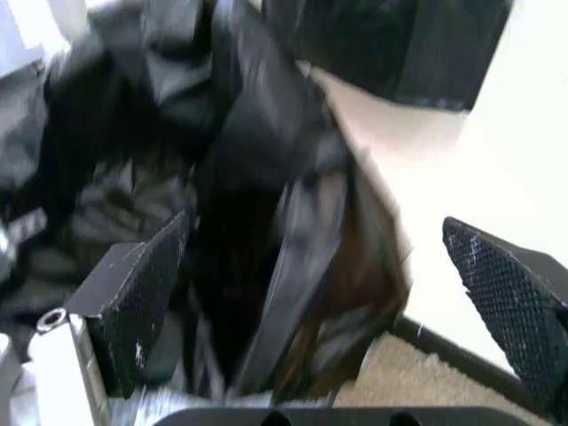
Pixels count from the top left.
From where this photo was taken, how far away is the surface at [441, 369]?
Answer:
591 mm
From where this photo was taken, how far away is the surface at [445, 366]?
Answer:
592 mm
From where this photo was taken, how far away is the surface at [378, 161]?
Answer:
461 mm
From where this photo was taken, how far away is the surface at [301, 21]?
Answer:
365 mm
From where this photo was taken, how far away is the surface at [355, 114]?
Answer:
440 mm
